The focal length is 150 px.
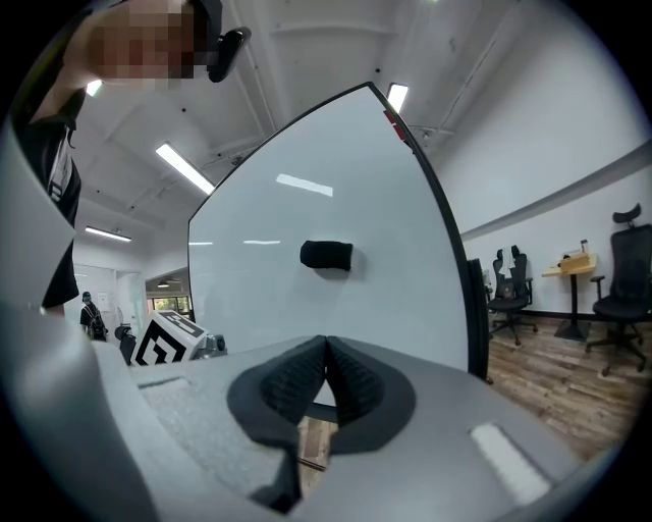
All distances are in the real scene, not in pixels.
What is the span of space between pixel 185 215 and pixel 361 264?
4580mm

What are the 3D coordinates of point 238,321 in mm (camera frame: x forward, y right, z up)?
(486, -316, -220)

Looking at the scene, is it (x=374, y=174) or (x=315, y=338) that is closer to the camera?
(x=315, y=338)

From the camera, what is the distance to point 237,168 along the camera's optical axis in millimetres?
547

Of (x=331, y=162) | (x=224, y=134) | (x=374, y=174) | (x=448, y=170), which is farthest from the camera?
(x=448, y=170)

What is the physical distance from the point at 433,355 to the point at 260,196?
0.62 meters

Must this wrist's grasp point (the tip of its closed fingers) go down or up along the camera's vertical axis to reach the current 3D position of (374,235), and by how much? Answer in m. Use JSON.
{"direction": "up", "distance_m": 0.104}

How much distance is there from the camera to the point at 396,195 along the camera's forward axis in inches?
11.05

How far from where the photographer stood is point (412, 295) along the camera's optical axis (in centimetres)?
26.2

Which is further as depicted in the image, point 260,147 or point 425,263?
point 260,147

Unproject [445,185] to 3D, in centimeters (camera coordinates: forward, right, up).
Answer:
(242.1, 234.6, 148.8)

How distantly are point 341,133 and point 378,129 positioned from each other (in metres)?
0.10

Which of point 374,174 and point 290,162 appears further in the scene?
point 290,162

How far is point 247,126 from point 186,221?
9.519 ft

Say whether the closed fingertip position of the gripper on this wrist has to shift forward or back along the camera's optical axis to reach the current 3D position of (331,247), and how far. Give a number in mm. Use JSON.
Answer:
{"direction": "forward", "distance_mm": 191}

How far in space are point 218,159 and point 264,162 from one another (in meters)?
2.18

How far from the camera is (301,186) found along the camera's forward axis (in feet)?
1.26

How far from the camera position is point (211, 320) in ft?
1.96

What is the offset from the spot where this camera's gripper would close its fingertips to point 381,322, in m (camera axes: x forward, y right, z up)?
(0.176, 0.115, -0.071)

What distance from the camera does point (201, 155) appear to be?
1914 mm

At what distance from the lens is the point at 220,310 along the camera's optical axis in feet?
1.81

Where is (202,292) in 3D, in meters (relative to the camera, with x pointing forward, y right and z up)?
(0.646, -0.632, -0.162)

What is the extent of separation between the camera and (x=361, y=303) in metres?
0.30

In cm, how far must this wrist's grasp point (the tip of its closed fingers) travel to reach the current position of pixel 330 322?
24.0

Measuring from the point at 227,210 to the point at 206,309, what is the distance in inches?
19.16

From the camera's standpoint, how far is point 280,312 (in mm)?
396

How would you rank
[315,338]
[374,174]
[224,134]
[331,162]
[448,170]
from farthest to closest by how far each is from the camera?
[448,170] > [224,134] > [331,162] > [374,174] > [315,338]
